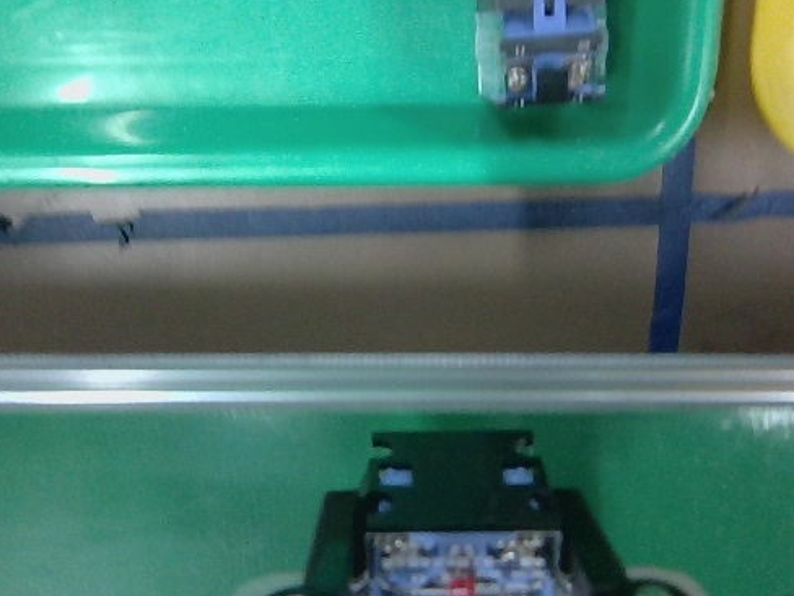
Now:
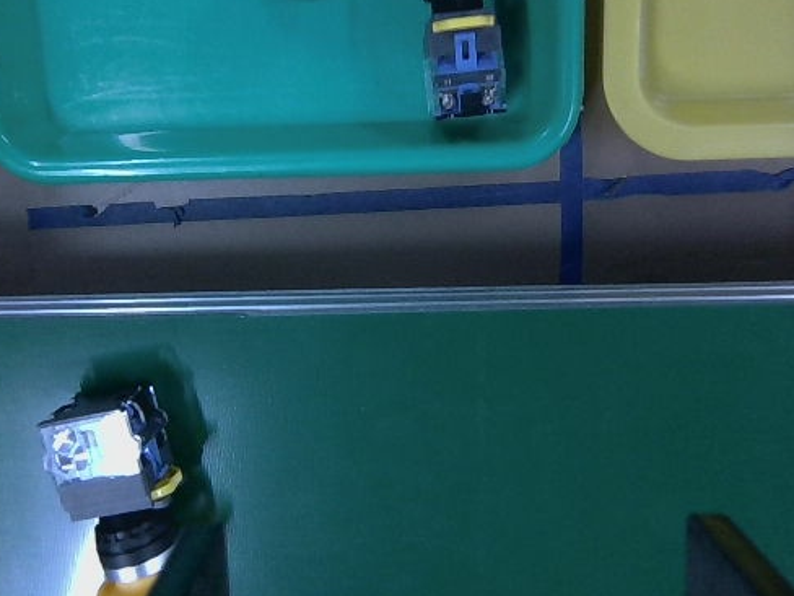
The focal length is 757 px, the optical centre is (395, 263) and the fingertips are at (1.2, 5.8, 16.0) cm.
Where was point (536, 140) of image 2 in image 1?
[643, 140]
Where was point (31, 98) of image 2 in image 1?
out of view
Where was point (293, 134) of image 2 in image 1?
[287, 121]
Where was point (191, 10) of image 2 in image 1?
out of view
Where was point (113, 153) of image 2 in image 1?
[30, 144]
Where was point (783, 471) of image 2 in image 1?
out of view
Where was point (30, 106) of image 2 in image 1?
out of view
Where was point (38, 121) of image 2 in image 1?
out of view
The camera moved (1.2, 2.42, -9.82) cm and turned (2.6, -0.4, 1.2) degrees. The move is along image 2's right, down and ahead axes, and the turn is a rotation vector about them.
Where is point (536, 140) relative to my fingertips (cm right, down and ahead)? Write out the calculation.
Same point in image 1: (643, 140)
Lens distortion: small
With the camera's turn undone = (643, 140) rotated by (-2.6, 0.4, -1.2) degrees = (645, 170)
Parallax in x = 645 - 536 = 109 px
Pixels from centre = 645 - 395 = 250 px
Depth = (focal length * move right - pixels from centre * move ahead) / parallax = (757 * 1.2 - 250 * (-9.82)) / 109 = (908.4 - (-2455)) / 109 = 3363.4 / 109 = 30.9 cm
Right of the camera = (x - centre x) * depth / focal length = (536 - 395) * 30.9 / 757 = 5.8 cm
Down from the camera = (y - centre y) * depth / focal length = (140 - 263) * 30.9 / 757 = -5.0 cm
Offset = (right, down, depth) - fingertips = (5.8, -5.0, 30.9) - (1.2, 5.8, 16.0) = (4.6, -10.8, 14.9) cm
Would the fingertips close on that exact spot? no
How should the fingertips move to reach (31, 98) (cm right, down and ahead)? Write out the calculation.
Same point in image 1: out of view, so can't triangulate
Depth by eye ≈ 32.6 cm
Right of the camera = (x - centre x) * depth / focal length = (31 - 395) * 32.6 / 757 = -15.7 cm
Down from the camera = (y - centre y) * depth / focal length = (98 - 263) * 32.6 / 757 = -7.1 cm
Offset = (right, down, depth) - fingertips = (-15.7, -7.1, 32.6) - (1.2, 5.8, 16.0) = (-16.9, -12.9, 16.6) cm
Would the fingertips close on that exact spot? no
